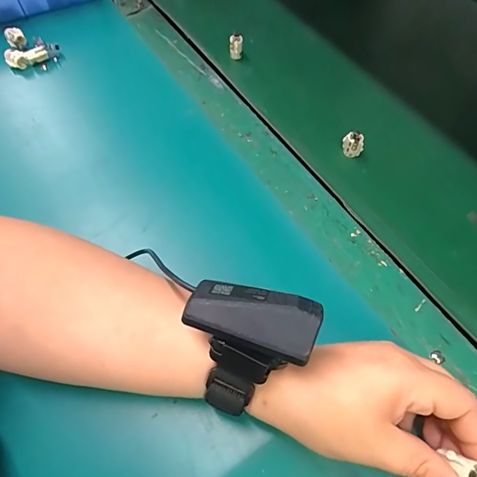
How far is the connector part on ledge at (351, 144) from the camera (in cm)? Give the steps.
Edges: (352, 131), (352, 158)
Physical span ≈ 2.6 cm
Span in pixels = 158 - 131 = 27 px
Focal length ≈ 380 px
Distance = focal length * physical span / span in pixels = 380 * 2.6 / 27 = 36.6 cm
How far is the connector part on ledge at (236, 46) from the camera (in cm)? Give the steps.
Edges: (235, 32), (235, 60)
Physical span ≈ 3.2 cm
Span in pixels = 60 - 32 = 28 px
Distance = focal length * physical span / span in pixels = 380 * 3.2 / 28 = 43.4 cm
